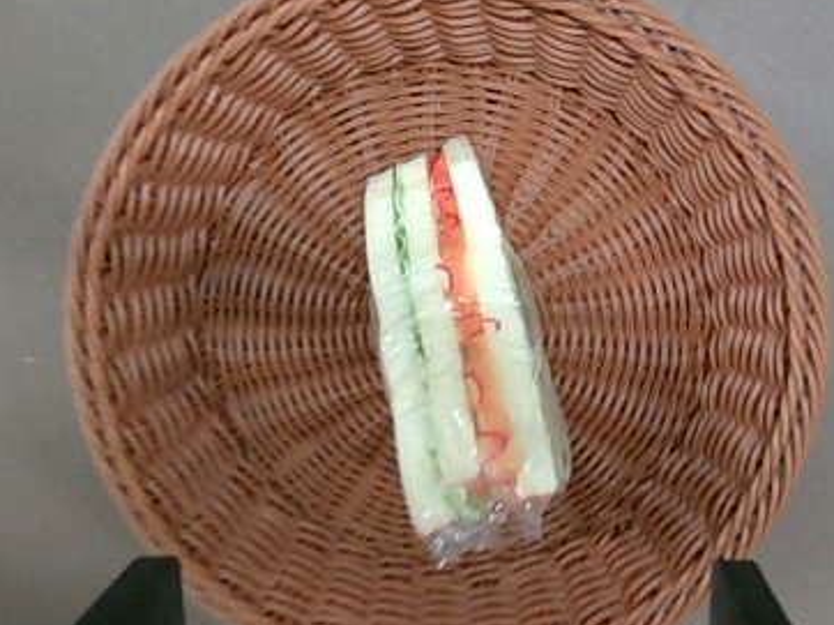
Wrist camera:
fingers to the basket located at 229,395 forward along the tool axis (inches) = 8.8
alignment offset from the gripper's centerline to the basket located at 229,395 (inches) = 4.5 to the left / 1.3 down
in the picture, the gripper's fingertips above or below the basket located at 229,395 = below
